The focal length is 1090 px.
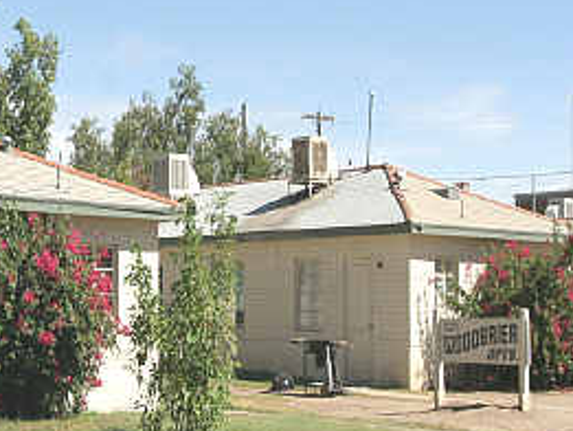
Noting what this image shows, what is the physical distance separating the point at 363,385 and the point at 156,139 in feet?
122

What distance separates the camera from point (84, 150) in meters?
55.2

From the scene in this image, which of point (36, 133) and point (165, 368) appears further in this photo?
point (36, 133)

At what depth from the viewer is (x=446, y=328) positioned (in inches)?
686

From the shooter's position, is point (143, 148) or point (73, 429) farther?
point (143, 148)

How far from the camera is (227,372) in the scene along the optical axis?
1171 centimetres

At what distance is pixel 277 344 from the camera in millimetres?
21918

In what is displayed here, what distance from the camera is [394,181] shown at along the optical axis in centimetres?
2220

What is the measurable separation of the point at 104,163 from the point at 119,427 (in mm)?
42775

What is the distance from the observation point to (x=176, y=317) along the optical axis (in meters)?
11.6

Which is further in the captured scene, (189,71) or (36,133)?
(189,71)

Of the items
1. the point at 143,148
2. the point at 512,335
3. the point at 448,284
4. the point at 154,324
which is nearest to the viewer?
the point at 154,324

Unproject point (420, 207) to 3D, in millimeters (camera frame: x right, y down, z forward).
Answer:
(2469, -141, 20886)

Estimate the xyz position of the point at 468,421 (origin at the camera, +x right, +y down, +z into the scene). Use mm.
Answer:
(2462, 2803, 15332)

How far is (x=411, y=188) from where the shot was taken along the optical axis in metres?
22.4

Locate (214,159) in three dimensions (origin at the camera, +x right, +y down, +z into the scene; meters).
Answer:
(-3.70, -2.86, 55.93)

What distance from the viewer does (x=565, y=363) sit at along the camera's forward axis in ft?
65.9

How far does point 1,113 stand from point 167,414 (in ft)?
103

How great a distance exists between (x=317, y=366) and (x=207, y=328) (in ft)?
29.0

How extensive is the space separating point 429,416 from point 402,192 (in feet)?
22.2

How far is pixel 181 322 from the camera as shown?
11612 millimetres

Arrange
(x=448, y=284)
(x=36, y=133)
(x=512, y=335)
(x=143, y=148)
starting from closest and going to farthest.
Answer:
(x=512, y=335), (x=448, y=284), (x=36, y=133), (x=143, y=148)

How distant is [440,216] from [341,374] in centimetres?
346
